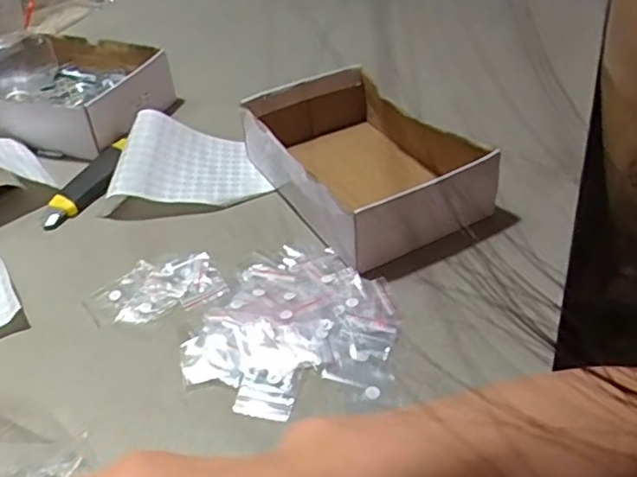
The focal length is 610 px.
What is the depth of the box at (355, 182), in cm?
60.0
